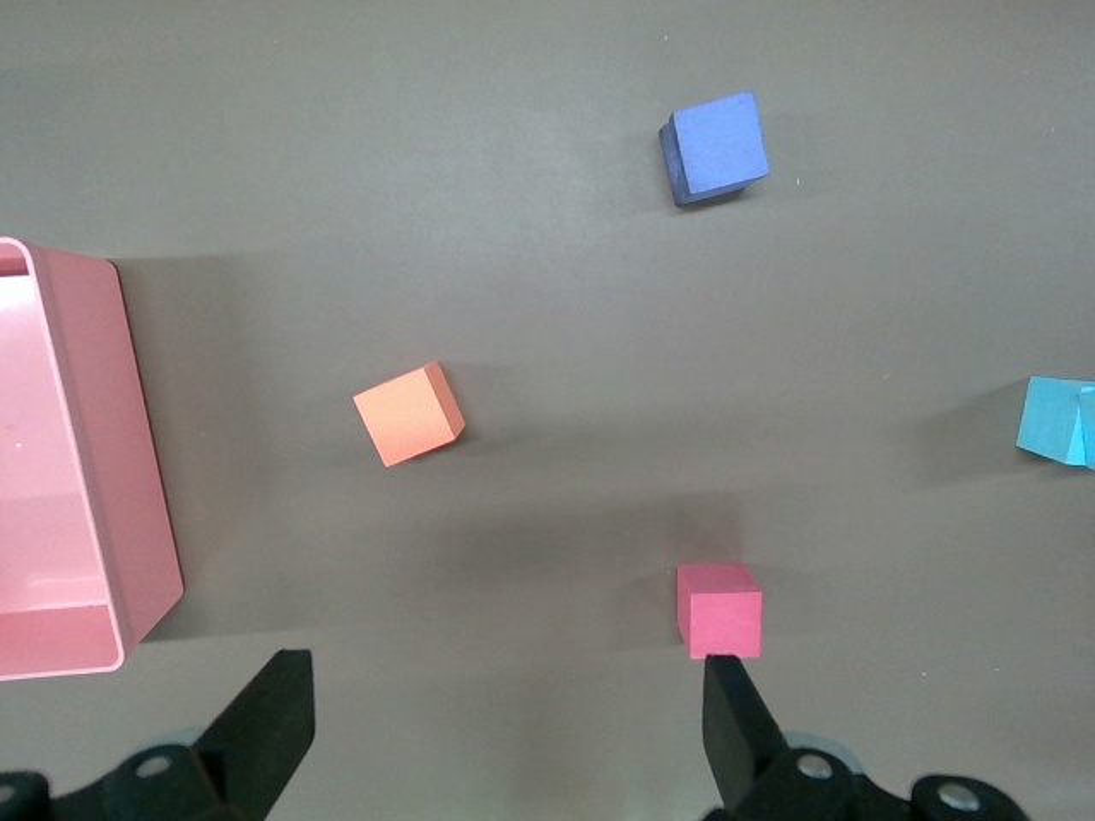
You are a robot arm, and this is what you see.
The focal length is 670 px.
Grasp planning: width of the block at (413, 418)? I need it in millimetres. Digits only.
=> 71
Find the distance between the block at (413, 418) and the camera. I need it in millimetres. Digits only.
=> 500
